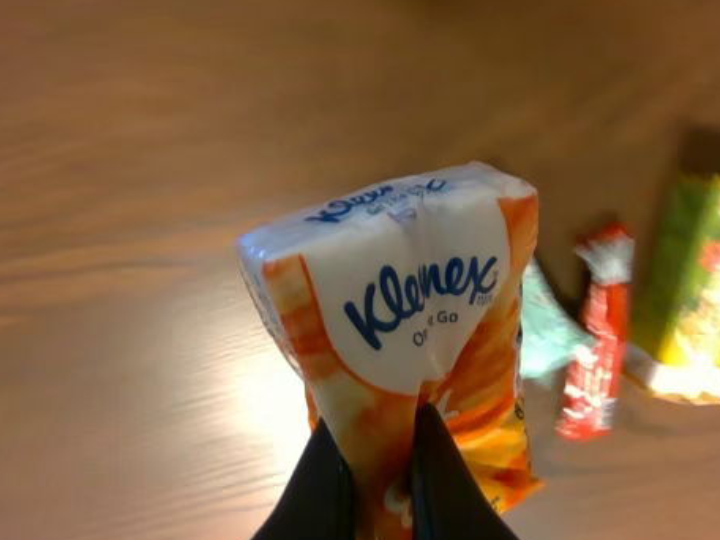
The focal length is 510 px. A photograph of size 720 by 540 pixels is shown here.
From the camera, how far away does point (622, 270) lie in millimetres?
306

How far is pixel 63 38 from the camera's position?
0.269 meters

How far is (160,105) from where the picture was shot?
0.281m

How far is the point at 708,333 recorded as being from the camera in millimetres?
298

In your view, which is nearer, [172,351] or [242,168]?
[242,168]

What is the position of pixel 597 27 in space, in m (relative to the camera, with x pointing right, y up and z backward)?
(0.135, 0.138, -0.285)

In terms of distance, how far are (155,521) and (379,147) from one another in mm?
293

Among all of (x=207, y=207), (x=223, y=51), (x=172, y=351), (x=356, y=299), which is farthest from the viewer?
(x=172, y=351)

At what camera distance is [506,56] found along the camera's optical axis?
286mm

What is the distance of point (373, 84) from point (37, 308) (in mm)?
238

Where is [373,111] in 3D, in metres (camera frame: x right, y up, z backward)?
(0.008, 0.090, -0.289)

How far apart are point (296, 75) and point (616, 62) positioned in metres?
0.185

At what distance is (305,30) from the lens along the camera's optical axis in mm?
275

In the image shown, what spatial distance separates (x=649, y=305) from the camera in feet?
1.049

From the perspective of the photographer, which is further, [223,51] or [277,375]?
[277,375]

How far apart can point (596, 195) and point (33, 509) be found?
1.374ft

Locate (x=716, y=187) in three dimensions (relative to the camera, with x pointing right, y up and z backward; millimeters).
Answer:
(197, 46, -277)

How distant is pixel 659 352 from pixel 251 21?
302mm

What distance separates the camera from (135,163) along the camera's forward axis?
0.947 feet

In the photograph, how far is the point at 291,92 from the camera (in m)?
0.283

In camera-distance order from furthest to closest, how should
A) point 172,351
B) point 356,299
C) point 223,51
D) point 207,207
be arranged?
point 172,351 > point 207,207 > point 223,51 > point 356,299

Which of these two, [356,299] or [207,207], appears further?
[207,207]

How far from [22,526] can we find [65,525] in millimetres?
27
